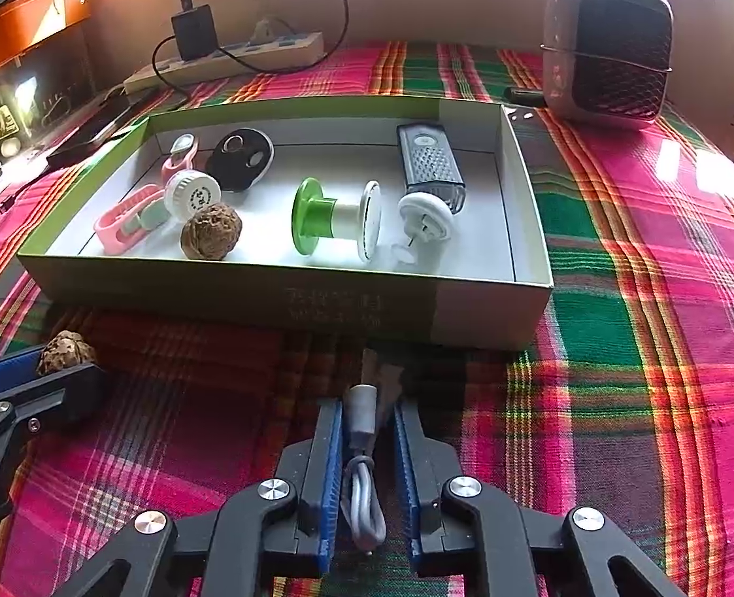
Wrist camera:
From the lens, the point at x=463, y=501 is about 7.1 centimetres away.
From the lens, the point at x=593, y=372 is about 13.3 centimetres away.
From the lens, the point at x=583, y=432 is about 11.9 centimetres away.
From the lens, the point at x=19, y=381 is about 11.9 centimetres away.
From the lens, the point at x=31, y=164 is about 32.4 centimetres away.
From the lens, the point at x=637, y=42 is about 20.6 centimetres away.
